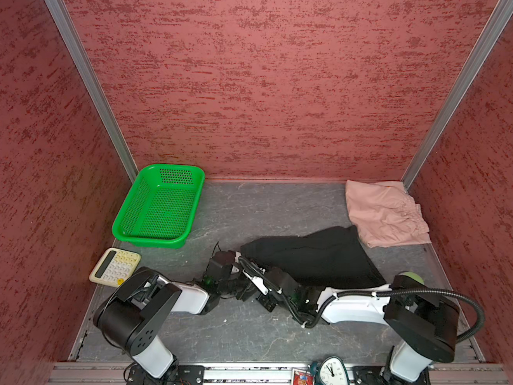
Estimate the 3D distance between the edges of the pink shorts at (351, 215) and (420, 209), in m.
0.271
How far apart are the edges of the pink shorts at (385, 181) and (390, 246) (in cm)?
29.5
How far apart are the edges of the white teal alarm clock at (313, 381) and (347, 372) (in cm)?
9.2
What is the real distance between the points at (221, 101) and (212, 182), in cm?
37.6
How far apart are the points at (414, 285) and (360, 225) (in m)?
0.574
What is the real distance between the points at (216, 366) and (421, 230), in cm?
83.6
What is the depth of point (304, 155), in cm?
115.5
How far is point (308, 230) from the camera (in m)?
1.079
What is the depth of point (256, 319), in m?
0.863
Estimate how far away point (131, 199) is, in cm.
106.3
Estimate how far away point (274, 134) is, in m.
1.071
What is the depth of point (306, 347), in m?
0.815
